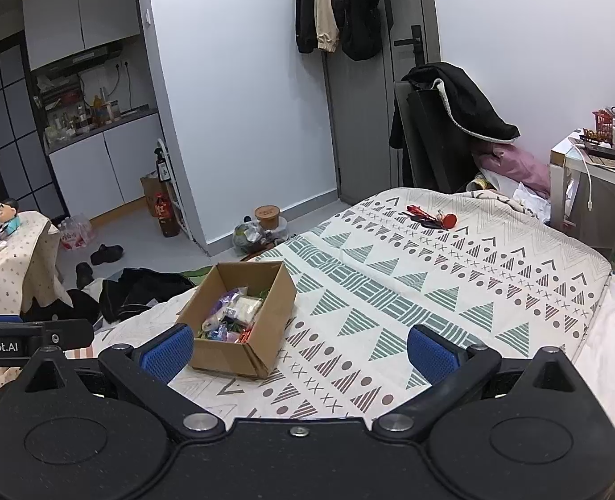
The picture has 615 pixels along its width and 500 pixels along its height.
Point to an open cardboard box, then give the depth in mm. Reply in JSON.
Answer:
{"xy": [266, 335], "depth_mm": 502}

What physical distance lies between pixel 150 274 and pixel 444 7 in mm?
1641

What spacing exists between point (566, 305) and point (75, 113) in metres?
3.132

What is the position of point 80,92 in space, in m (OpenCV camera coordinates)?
(-1.975, -1.374, 2.164)

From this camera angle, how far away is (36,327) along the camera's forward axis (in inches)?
5.03

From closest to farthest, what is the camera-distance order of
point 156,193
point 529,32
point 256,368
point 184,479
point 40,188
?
1. point 184,479
2. point 256,368
3. point 529,32
4. point 156,193
5. point 40,188

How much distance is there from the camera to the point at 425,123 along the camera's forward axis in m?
0.892

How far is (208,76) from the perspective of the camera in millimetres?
1368

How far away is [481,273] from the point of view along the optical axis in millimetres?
622

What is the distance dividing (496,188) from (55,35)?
2.983m

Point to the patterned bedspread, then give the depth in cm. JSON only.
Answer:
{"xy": [446, 291], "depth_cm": 60.0}

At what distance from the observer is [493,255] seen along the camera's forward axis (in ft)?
2.186

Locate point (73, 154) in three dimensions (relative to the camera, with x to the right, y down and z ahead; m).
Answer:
(-1.791, -0.731, 2.020)

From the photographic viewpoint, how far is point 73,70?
198.9 centimetres

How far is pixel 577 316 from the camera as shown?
45.7cm

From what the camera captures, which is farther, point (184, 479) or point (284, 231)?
point (284, 231)

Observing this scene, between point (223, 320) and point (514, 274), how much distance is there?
58.0 cm

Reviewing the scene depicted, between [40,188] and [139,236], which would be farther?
[40,188]

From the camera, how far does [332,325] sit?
0.587m
